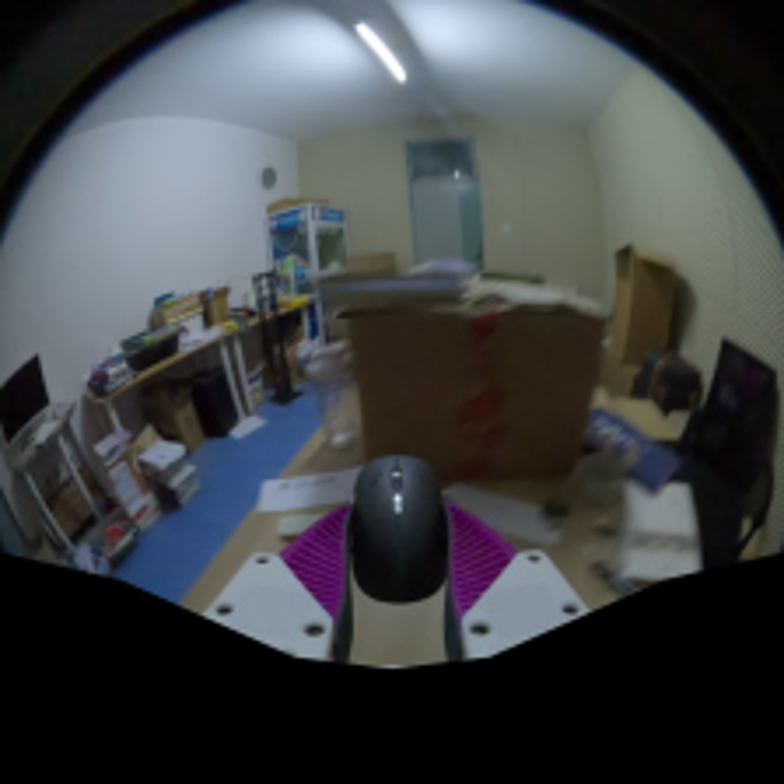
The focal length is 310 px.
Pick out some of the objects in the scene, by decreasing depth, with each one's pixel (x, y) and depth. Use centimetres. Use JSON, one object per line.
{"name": "brown cardboard box", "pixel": [372, 264], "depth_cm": 313.8}
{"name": "white paper sheet", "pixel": [243, 428], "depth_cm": 219.7}
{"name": "brown cardboard box", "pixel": [215, 309], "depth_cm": 214.7}
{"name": "brown cardboard box", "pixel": [187, 306], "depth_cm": 193.2}
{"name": "black computer tower", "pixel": [211, 397], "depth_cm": 191.9}
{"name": "brown cardboard box", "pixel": [617, 379], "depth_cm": 172.6}
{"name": "brown cardboard box", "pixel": [169, 411], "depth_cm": 169.4}
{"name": "clear plastic bottle", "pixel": [330, 369], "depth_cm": 58.2}
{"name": "white paper sheet", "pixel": [323, 488], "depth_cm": 54.1}
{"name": "brown cardboard box", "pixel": [505, 393], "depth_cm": 44.8}
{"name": "white paper sheet", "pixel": [512, 516], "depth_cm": 43.9}

